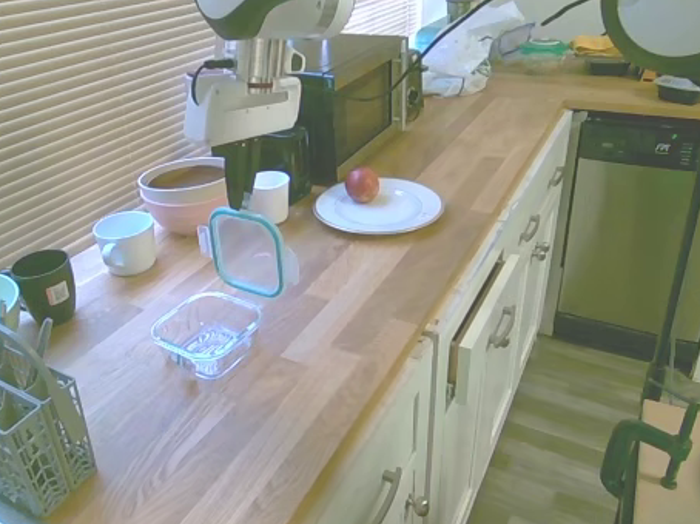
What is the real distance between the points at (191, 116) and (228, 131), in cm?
5.2
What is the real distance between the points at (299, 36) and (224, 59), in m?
0.114
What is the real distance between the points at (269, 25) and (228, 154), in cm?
22.1
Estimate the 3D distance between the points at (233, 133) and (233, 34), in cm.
16.0
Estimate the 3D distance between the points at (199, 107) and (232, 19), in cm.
13.4
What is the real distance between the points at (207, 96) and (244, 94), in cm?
6.9
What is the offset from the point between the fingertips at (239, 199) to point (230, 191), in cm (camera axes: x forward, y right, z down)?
-0.9, -1.1, -1.0
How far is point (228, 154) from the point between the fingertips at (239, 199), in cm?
6.8
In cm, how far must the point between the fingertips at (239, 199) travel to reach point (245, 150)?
7.4
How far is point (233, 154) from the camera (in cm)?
77.8
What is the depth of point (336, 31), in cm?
67.0
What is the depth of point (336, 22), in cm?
65.4
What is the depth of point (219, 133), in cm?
71.4
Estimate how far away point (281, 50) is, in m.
0.729
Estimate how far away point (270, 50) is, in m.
0.715
